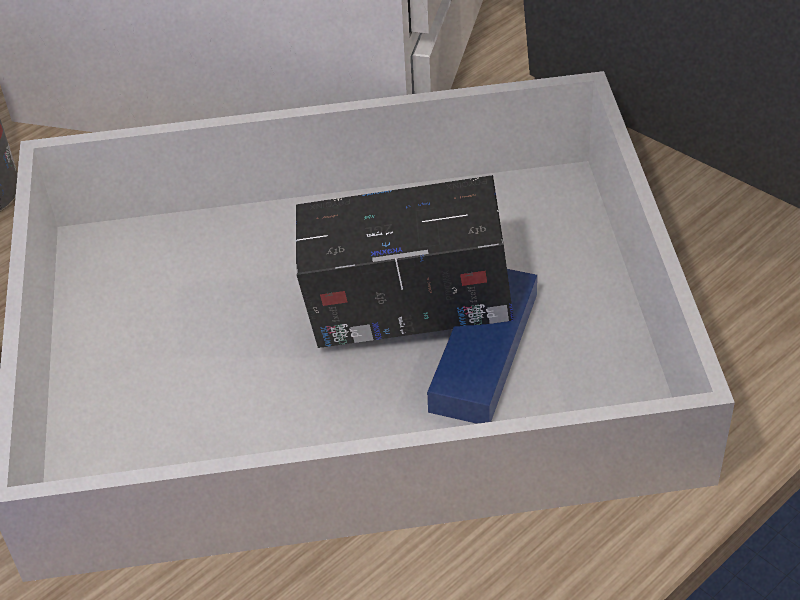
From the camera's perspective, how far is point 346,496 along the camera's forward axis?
75.9cm

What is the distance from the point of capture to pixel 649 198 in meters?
0.861

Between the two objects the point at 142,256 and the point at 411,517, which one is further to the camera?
the point at 142,256

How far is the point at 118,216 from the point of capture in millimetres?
975

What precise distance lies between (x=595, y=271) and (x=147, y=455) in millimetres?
317

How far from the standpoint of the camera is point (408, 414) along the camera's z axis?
2.764 ft

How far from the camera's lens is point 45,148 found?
3.033 feet

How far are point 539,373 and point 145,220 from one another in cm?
30.8

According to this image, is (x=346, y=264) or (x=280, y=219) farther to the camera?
(x=280, y=219)

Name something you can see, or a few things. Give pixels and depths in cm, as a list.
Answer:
- block (481,359): 84.3 cm

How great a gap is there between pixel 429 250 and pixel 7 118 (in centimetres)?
42.2

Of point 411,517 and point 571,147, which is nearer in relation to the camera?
point 411,517

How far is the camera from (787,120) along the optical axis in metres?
0.902

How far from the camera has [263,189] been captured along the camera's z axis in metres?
0.976

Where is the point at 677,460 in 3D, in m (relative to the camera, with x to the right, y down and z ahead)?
(0.156, 0.090, 0.777)

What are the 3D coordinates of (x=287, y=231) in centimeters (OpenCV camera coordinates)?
(-7.8, -4.8, 96.1)

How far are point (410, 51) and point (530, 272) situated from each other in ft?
0.567

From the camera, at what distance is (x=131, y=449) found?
0.834m
